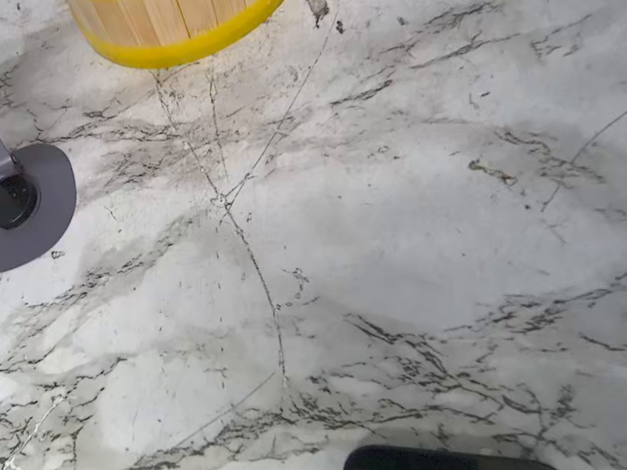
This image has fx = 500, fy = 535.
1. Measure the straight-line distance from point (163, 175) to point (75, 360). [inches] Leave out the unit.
4.3
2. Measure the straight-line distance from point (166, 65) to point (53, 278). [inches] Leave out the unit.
5.7
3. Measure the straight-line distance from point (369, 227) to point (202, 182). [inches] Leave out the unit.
3.5
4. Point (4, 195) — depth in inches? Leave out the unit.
10.7
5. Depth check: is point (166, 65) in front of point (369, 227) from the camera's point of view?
No.
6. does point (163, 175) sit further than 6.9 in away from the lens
Yes.
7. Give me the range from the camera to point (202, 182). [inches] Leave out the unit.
10.7
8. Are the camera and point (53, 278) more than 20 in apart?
No.
